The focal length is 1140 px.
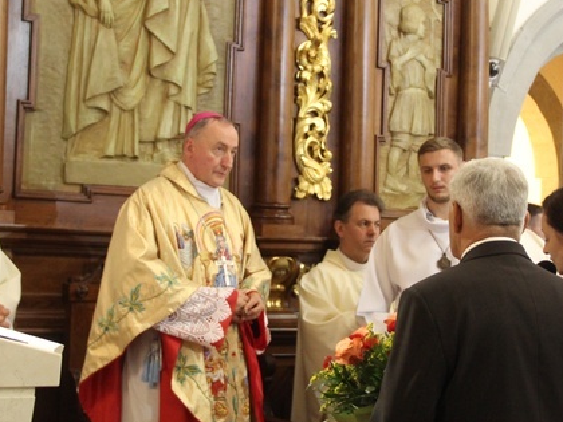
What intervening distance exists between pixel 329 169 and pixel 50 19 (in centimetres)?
168

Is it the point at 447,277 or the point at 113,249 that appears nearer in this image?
the point at 447,277

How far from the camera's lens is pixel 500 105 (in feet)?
24.4

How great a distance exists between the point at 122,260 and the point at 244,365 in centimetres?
74

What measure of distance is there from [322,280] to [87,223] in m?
1.17

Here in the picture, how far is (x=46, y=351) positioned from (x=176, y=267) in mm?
1636

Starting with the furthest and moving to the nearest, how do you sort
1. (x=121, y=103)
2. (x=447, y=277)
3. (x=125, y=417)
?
1. (x=121, y=103)
2. (x=125, y=417)
3. (x=447, y=277)

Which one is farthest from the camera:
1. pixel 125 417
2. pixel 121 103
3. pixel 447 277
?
pixel 121 103

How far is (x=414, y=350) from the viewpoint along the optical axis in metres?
2.74

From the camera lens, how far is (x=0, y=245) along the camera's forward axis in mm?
5212

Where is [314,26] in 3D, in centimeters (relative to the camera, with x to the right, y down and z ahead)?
(18, -101, 619)

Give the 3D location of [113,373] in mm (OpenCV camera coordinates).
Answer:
(-687, 662, 4727)

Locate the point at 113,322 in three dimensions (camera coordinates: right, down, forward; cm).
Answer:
(-68, 45, 467)

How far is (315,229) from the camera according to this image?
6.16 meters

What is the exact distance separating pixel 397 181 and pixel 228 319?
2076 mm

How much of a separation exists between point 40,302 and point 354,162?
1865 mm

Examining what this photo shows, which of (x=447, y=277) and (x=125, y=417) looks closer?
(x=447, y=277)

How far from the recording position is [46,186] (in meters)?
5.48

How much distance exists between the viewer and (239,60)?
603 cm

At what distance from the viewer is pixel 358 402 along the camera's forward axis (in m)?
3.36

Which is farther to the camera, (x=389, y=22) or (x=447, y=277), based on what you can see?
(x=389, y=22)

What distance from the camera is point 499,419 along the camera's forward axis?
2727 millimetres

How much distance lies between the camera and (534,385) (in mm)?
2768
